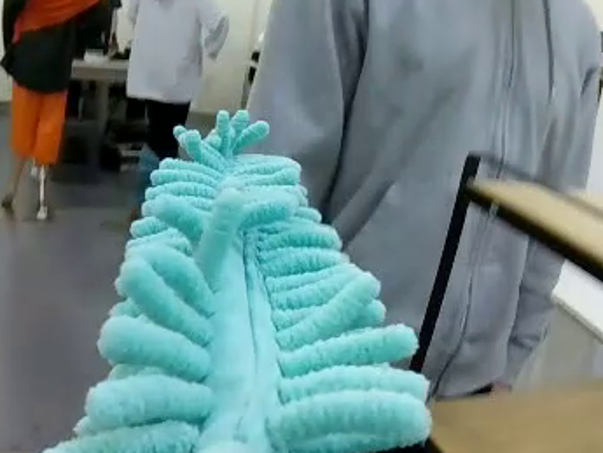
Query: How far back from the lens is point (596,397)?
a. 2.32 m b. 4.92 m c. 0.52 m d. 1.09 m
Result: c. 0.52 m
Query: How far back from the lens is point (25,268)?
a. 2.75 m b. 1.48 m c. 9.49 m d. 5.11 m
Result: a. 2.75 m
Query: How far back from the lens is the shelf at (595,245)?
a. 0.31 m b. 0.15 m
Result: a. 0.31 m
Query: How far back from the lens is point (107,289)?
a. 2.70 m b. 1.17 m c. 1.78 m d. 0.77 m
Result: a. 2.70 m
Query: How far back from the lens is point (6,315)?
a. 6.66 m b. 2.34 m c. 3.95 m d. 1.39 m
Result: b. 2.34 m
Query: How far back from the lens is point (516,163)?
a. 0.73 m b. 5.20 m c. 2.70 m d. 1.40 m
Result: a. 0.73 m
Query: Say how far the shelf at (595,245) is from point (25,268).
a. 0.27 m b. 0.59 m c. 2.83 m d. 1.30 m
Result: c. 2.83 m
